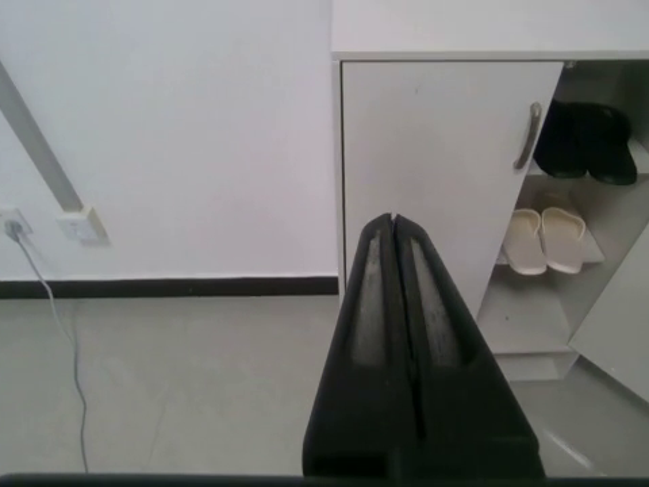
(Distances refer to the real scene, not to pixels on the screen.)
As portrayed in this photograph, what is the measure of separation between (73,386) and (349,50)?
1076 mm

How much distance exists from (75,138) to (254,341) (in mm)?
620

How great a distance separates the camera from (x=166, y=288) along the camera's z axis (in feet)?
4.122

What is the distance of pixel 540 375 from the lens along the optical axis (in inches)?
42.53

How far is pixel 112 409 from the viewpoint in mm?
1090

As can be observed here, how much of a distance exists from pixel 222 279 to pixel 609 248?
0.928 metres

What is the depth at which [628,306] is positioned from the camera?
79.8 centimetres

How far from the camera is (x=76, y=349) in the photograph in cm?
119.7

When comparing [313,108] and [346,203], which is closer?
[346,203]

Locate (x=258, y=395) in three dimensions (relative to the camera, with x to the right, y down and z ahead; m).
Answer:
(-0.158, 0.370, 1.089)

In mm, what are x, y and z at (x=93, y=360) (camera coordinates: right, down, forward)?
(-587, 300, 1175)

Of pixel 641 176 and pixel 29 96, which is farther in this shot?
pixel 29 96

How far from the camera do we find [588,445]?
97.7 centimetres

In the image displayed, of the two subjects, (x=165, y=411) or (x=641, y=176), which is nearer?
(x=641, y=176)

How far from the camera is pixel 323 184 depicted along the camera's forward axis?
3.274 feet

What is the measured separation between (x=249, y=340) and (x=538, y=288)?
0.755 meters

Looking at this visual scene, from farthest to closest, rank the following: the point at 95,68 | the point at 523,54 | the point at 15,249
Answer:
1. the point at 15,249
2. the point at 95,68
3. the point at 523,54

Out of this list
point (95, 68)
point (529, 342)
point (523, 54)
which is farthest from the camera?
point (529, 342)

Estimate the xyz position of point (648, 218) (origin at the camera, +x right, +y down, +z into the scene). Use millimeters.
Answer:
(550, -43, 713)

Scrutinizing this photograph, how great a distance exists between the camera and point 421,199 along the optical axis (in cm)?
64.0

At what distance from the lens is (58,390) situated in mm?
1130

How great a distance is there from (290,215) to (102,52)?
1.587ft

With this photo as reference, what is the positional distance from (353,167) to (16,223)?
92.7 cm
